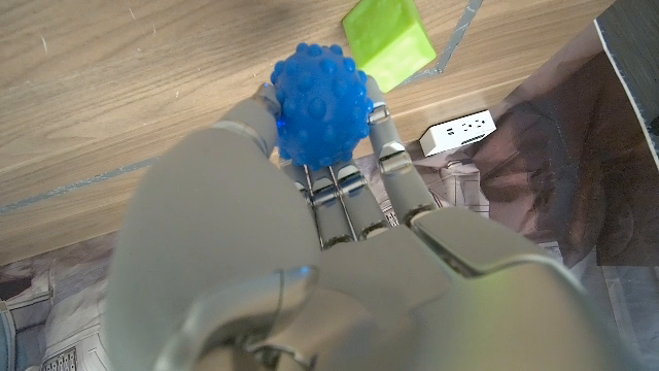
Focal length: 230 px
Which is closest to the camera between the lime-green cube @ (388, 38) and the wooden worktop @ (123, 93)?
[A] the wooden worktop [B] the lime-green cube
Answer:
B
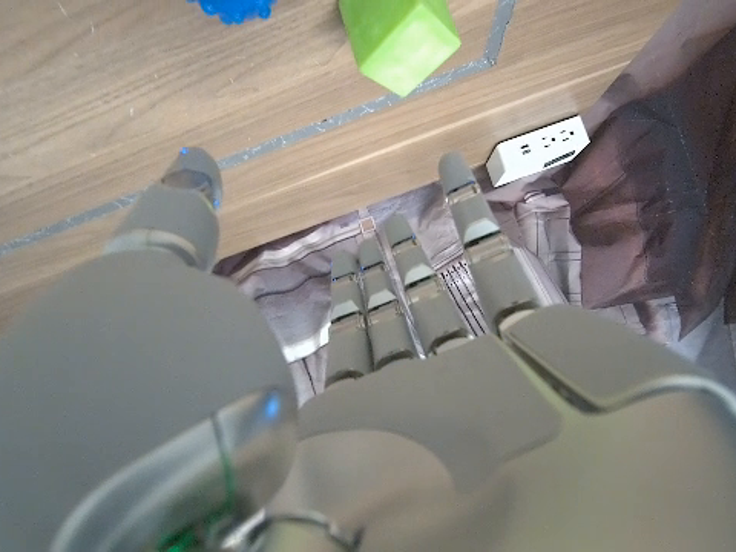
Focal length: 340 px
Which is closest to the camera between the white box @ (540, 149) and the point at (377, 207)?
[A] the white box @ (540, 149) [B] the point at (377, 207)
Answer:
A
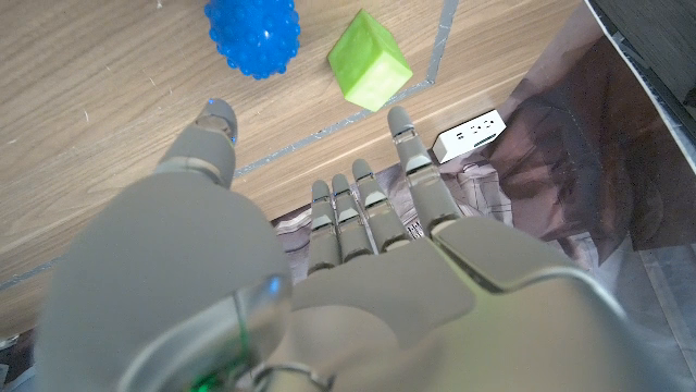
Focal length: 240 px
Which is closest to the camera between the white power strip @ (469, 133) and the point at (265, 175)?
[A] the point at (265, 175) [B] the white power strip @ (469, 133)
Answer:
A
